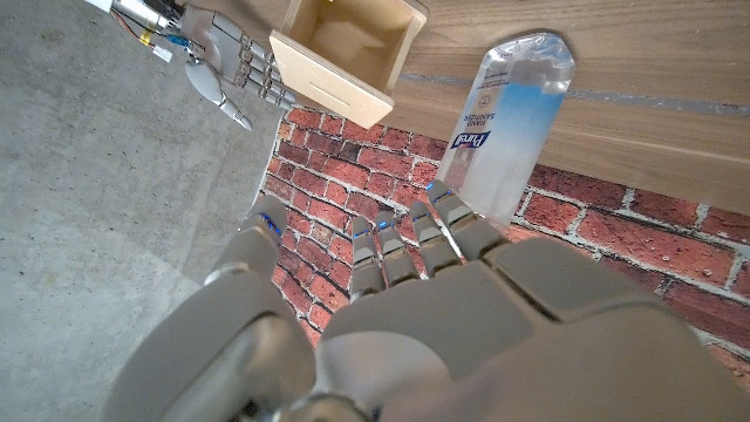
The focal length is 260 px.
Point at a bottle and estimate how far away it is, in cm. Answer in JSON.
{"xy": [506, 121], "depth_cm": 26.5}
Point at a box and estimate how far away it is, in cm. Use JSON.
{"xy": [347, 49], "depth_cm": 40.6}
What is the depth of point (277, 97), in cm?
52.2
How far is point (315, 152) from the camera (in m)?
0.935
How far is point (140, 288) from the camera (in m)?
0.877
